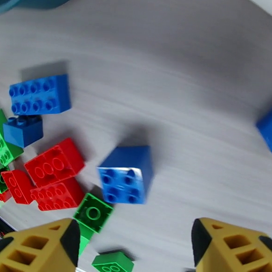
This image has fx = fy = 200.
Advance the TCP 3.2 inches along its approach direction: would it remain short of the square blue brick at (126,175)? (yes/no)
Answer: no
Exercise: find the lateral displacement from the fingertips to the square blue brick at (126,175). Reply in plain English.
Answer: To be in line with the square blue brick at (126,175), the fingertips should slide 1.1 centimetres left.
